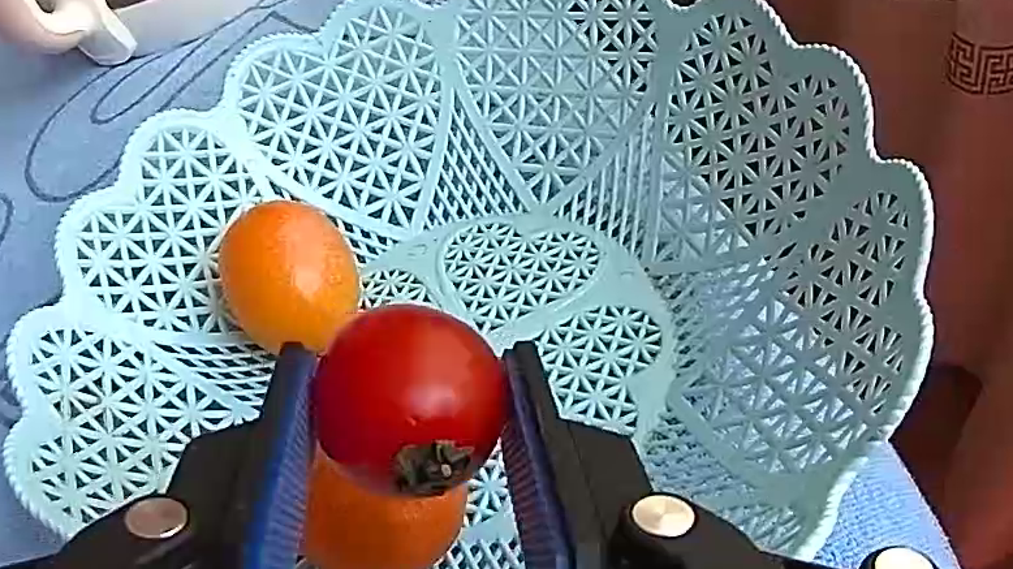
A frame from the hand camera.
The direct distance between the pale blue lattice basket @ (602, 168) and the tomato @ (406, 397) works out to 14.4 centimeters.
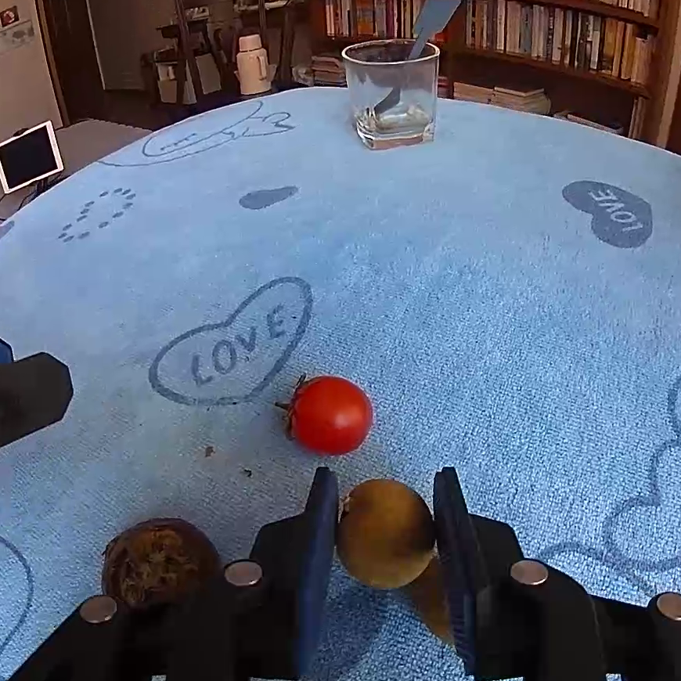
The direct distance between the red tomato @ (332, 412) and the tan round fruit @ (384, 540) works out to 5.2 centimeters.
